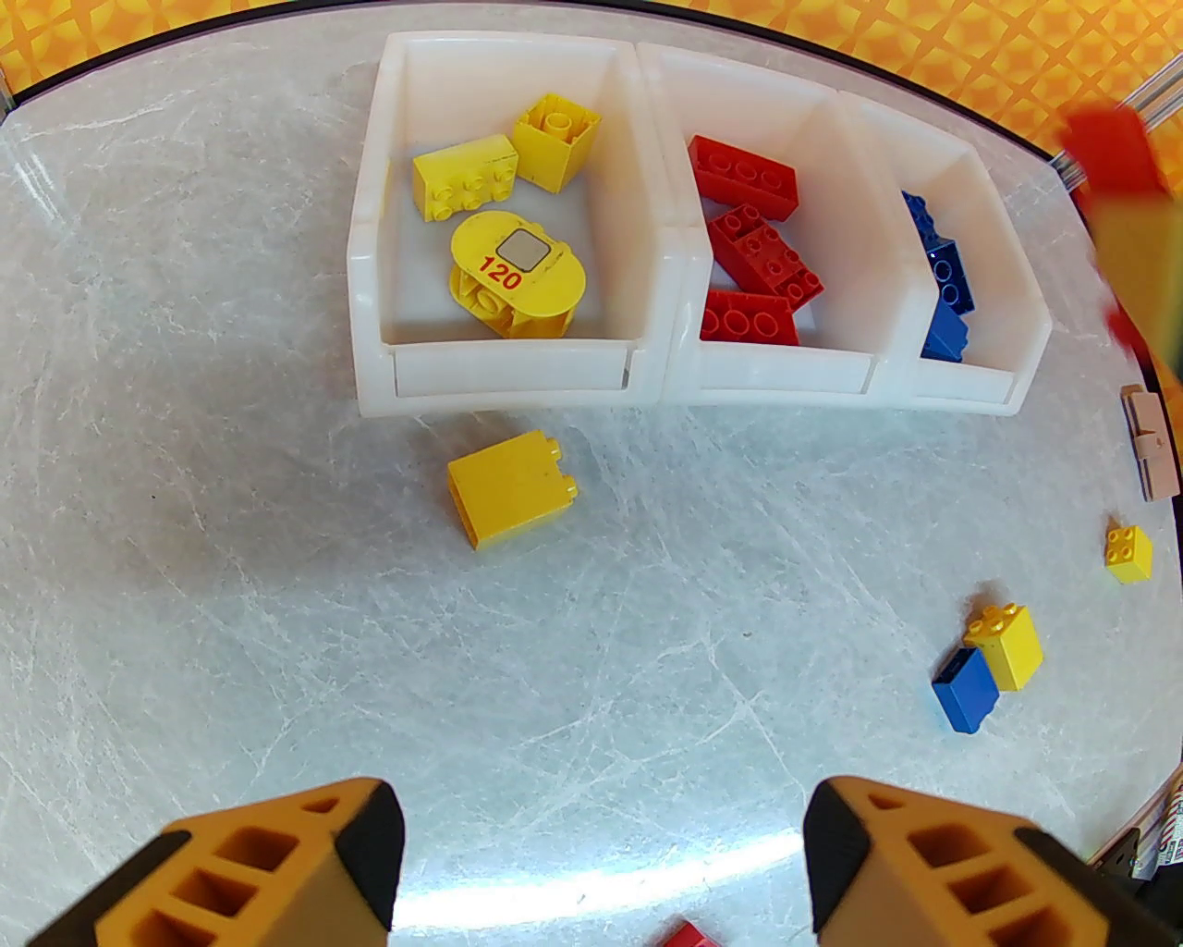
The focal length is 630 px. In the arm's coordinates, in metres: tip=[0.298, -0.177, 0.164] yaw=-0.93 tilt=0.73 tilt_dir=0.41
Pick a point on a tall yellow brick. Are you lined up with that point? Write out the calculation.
Tall yellow brick: pixel (510, 486)
Going straight down, the gripper lands at: (478, 699)
Offset right in the image ~ 0.008 m
Offset up in the image ~ 0.080 m
Image right, in the arm's axes = (cos(yaw), sin(yaw)) = (cos(-0.93), sin(-0.93)) = (0.598, -0.802)
Image up, in the arm's axes = (-sin(yaw), cos(yaw)) = (0.802, 0.598)
Move = offset right * image right + offset up * image up = 0.008 * (0.598, -0.802) + 0.080 * (0.802, 0.598) = (0.069, 0.041) m
Goal = tip + move = (0.298, -0.177) + (0.069, 0.041) = (0.367, -0.136) m
Distance to move = sqrt(0.069**2 + 0.041**2) = 0.080 m
Lined up (within 0.02 m)? 0.080 >= 0.02, so no
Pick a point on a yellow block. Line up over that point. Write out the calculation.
Yellow block: pixel (1003, 645)
Going straight down, the gripper lands at: (478, 699)
Offset right in the image ~ 0.265 m
Offset up in the image ~ 0.007 m
Image right, in the arm's axes = (cos(yaw), sin(yaw)) = (cos(-0.93), sin(-0.93)) = (0.598, -0.802)
Image up, in the arm's axes = (-sin(yaw), cos(yaw)) = (0.802, 0.598)
Move = offset right * image right + offset up * image up = 0.265 * (0.598, -0.802) + 0.007 * (0.802, 0.598) = (0.164, -0.208) m
Goal = tip + move = (0.298, -0.177) + (0.164, -0.208) = (0.462, -0.385) m
Distance to move = sqrt(0.164**2 + (-0.208)**2) = 0.265 m
Lined up before moving (within 0.02 m)? 0.265 >= 0.02, so no
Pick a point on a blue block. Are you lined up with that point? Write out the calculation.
Blue block: pixel (968, 688)
Going straight down, the gripper lands at: (478, 699)
Offset right in the image ~ 0.251 m
Offset up in the image ~ -0.015 m
Image right, in the arm's axes = (cos(yaw), sin(yaw)) = (cos(-0.93), sin(-0.93)) = (0.598, -0.802)
Image up, in the arm's axes = (-sin(yaw), cos(yaw)) = (0.802, 0.598)
Move = offset right * image right + offset up * image up = 0.251 * (0.598, -0.802) + (-0.015) * (0.802, 0.598) = (0.138, -0.210) m
Goal = tip + move = (0.298, -0.177) + (0.138, -0.210) = (0.436, -0.387) m
Distance to move = sqrt(0.138**2 + (-0.210)**2) = 0.251 m
Lined up (within 0.02 m)? 0.251 >= 0.02, so no
